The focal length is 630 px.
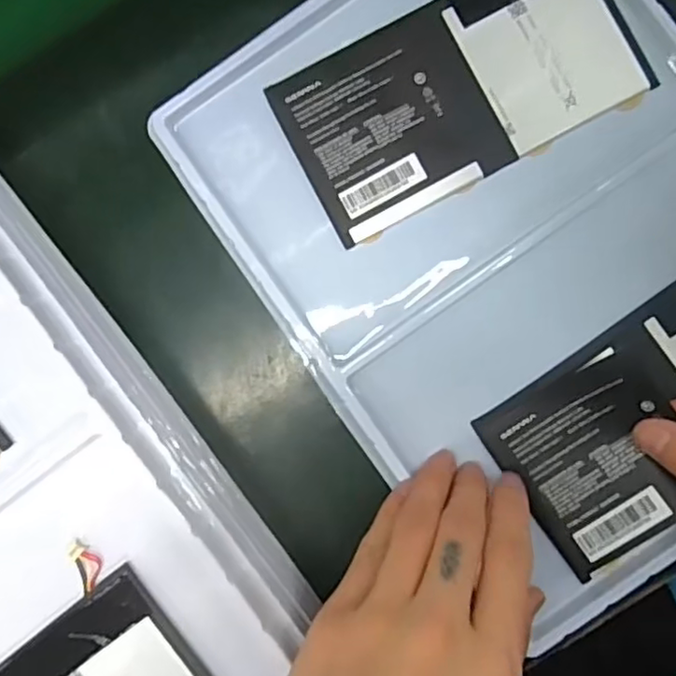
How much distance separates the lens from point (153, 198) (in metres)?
0.32

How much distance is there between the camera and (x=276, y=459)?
325 millimetres

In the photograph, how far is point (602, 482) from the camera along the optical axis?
29.6cm

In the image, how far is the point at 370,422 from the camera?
1.014 ft

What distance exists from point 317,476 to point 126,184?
17.8 centimetres

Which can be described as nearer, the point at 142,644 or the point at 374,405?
the point at 142,644

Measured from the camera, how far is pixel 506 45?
0.30m

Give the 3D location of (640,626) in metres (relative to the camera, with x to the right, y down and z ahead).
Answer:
(0.174, 0.165, 0.367)

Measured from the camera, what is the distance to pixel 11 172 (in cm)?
32.4

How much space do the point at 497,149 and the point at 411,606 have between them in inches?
8.29

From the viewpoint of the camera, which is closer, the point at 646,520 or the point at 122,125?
the point at 646,520

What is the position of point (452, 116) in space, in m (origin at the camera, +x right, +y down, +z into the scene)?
(0.057, -0.111, 0.307)

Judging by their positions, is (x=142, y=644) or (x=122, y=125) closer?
(x=142, y=644)

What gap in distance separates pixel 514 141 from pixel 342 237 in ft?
0.32

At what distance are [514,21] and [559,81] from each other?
0.125 ft

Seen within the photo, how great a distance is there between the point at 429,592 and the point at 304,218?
0.586 ft

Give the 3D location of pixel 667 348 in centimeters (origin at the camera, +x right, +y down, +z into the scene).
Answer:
(16.0, 0.5, 30.3)

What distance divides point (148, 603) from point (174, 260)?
0.16 metres

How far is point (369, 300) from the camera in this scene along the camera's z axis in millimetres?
312

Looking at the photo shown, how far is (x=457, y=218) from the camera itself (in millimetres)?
311

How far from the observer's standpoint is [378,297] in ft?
1.02
